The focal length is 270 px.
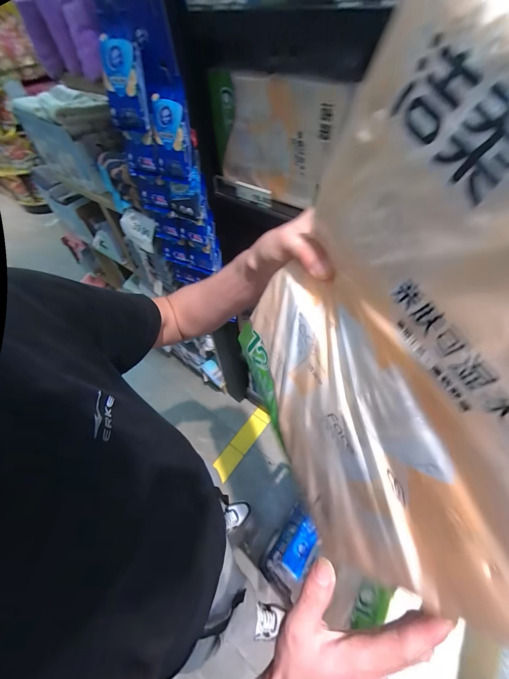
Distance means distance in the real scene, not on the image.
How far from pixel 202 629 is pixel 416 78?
640 millimetres

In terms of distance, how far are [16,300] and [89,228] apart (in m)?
1.217

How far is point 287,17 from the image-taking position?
0.365 metres

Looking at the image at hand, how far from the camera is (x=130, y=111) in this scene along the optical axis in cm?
52.8

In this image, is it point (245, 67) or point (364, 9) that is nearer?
point (364, 9)

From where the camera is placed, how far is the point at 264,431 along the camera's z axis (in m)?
1.454

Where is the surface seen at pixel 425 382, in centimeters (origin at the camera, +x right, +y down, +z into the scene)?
(9.1, 2.3, 14.5)

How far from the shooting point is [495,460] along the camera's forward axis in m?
0.122

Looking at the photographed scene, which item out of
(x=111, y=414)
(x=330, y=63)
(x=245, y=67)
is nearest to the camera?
(x=111, y=414)

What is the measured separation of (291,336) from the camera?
26.7 cm

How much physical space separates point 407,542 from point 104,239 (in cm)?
135.7

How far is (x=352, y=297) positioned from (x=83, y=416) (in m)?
0.240

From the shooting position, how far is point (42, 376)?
0.215 meters

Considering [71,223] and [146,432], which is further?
[71,223]

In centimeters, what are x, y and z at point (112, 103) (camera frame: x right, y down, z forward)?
(-27.7, -46.0, 53.6)

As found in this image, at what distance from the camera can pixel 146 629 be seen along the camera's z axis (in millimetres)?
273

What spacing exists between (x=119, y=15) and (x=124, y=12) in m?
0.016

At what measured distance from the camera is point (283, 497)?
124.4cm

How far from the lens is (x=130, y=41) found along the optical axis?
47.7cm

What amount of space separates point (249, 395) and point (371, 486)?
130.0cm

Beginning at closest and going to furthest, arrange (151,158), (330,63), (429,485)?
(429,485)
(330,63)
(151,158)

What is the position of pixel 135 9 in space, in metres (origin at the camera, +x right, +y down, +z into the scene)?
(-0.188, -0.524, 0.436)

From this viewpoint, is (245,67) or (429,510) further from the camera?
(245,67)
